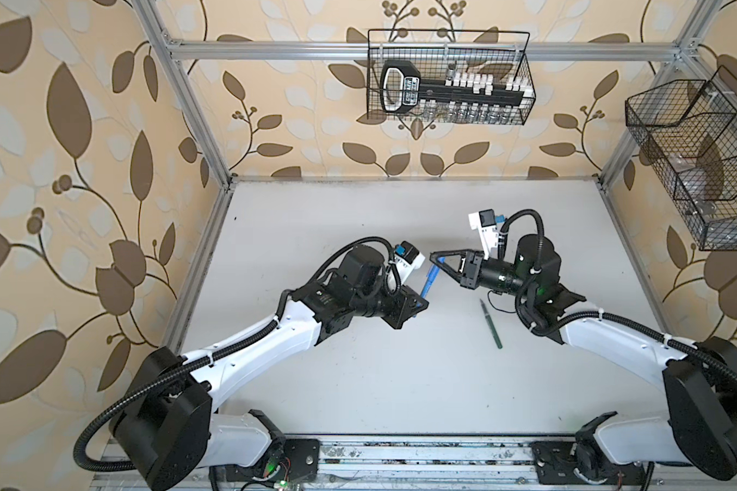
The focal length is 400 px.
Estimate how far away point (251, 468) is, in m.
0.632
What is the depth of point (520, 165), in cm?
121.6
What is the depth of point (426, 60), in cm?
93.0
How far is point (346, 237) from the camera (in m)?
0.762
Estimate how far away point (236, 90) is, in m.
1.034
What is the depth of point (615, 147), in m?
1.161
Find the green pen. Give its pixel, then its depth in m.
(493, 331), 0.914 m
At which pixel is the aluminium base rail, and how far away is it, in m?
(350, 478), 0.742 m
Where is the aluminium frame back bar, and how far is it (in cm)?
(493, 50), 91.6 cm
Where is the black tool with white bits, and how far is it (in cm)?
(475, 85), 83.1 cm
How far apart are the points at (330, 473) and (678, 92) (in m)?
1.120
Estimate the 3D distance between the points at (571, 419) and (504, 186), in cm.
65.8
